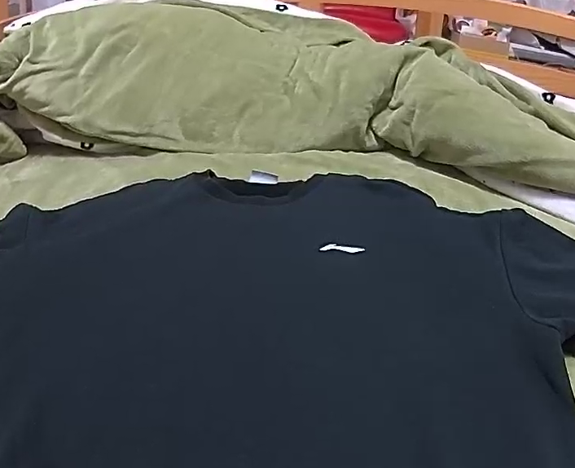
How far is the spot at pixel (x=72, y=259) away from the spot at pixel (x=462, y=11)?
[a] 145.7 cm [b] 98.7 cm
[b]
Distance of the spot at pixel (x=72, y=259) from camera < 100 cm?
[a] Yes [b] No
[a]
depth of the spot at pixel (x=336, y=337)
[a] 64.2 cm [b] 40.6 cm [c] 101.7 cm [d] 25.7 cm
[b]
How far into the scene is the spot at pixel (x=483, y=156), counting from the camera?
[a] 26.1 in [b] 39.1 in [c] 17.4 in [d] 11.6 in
[a]
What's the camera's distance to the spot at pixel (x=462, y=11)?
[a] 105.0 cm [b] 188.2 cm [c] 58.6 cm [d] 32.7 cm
[a]
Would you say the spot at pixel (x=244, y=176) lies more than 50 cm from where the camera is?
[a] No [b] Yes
[b]
